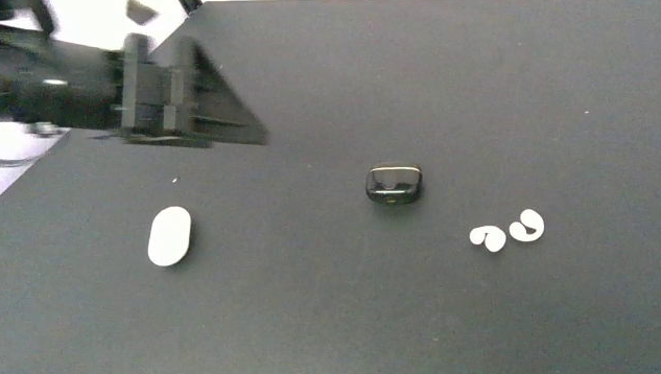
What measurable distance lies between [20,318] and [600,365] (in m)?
0.535

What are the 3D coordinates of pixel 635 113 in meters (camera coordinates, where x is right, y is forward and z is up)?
(0.295, 0.409, 0.071)

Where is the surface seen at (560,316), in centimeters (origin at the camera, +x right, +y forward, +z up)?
(16.8, 32.1, -9.4)

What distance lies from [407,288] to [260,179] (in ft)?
0.718

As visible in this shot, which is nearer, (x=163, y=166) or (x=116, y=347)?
(x=116, y=347)

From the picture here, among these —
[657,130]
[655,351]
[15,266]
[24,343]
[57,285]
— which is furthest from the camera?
[15,266]

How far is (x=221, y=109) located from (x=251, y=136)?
0.101ft

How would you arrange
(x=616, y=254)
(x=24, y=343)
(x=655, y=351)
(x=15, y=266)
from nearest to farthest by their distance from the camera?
(x=655, y=351)
(x=616, y=254)
(x=24, y=343)
(x=15, y=266)

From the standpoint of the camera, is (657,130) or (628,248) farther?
(657,130)

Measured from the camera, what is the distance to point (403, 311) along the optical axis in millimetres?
362

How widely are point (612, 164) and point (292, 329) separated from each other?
1.031 ft

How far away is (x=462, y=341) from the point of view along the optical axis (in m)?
0.333

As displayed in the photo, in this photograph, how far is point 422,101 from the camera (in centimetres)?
51.2

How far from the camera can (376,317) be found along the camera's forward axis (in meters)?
0.367

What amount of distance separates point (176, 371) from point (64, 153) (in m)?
0.429

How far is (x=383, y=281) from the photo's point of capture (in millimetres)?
385

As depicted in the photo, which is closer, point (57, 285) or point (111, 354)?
point (111, 354)

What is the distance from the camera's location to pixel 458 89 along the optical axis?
0.506 meters

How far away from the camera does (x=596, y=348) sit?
11.79 inches

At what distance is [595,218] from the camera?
357 millimetres

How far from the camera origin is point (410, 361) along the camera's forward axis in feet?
1.104

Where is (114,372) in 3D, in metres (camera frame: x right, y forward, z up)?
(-0.186, 0.413, -0.160)

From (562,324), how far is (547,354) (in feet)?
0.083
